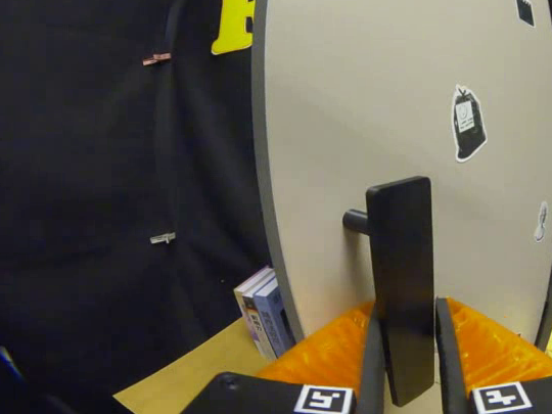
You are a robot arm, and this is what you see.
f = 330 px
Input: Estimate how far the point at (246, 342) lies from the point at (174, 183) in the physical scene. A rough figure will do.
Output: approx 10 inches
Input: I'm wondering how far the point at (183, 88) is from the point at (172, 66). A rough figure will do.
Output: Roughly 2 inches.
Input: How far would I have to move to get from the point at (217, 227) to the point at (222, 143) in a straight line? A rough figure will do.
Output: They're about 5 inches apart.
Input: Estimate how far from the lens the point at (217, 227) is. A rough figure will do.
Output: Maybe 17 inches.
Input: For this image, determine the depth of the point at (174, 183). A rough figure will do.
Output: About 17 inches.
